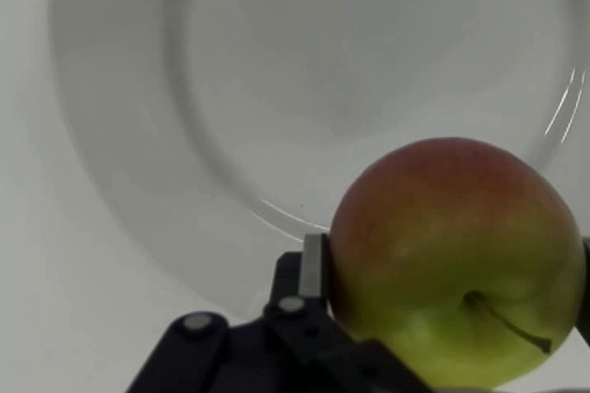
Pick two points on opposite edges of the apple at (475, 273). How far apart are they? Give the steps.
Actual size: about 6.8 cm
Edge pixels: (346, 192), (569, 332)
Size in the image = sqrt((569 - 346)^2 + (332 - 192)^2) = 263 px
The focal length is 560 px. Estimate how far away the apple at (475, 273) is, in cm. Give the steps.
Depth = focal length * actual size / size in the image = 560 * 6.8 / 263 = 14.5 cm
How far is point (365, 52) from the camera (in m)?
0.238
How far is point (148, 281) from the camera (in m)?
0.251
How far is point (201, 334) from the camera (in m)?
0.113
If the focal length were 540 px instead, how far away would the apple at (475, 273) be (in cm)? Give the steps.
Depth = focal length * actual size / size in the image = 540 * 6.8 / 263 = 14.0 cm
